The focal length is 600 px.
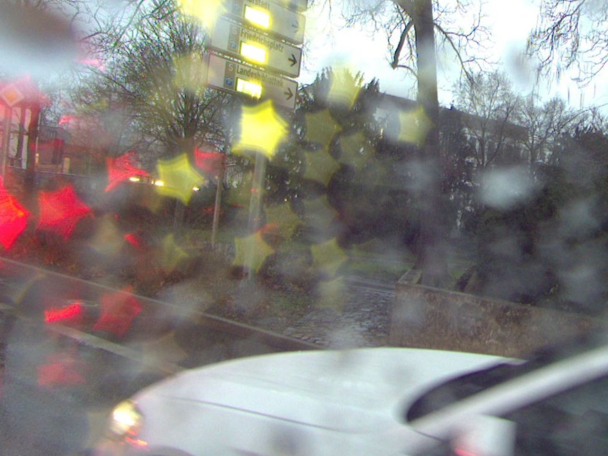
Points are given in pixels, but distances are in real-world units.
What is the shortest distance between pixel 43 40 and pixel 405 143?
96.0 feet

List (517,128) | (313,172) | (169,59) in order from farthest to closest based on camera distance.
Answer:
(517,128) → (313,172) → (169,59)

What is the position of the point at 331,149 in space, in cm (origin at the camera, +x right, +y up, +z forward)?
(159, 402, 3245)

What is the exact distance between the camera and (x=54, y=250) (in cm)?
1270

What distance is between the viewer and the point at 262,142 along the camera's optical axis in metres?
32.8

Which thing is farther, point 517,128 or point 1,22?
point 517,128

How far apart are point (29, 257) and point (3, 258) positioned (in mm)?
437

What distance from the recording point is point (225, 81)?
9.89m

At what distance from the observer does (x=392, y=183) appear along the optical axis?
3458 cm

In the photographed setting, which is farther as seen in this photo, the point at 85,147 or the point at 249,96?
the point at 85,147

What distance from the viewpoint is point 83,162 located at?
15990 mm

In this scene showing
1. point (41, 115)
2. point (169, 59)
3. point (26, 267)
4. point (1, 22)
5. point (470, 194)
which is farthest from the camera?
point (470, 194)

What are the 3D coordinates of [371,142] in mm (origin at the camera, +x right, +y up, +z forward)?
(3872, 4678, 34072)

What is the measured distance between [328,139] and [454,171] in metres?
11.5

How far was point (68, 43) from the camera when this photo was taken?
15.5 meters

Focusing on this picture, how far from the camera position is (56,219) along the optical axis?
14412 millimetres

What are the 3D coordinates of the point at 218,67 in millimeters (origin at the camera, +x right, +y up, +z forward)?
(-1258, 2394, 9804)

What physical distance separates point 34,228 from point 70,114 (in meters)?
2.99

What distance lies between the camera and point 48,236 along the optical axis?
46.8 feet

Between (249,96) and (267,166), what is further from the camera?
(267,166)

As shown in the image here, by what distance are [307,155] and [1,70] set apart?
17285mm

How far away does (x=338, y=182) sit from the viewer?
93.5ft

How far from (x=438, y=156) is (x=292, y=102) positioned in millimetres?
8355
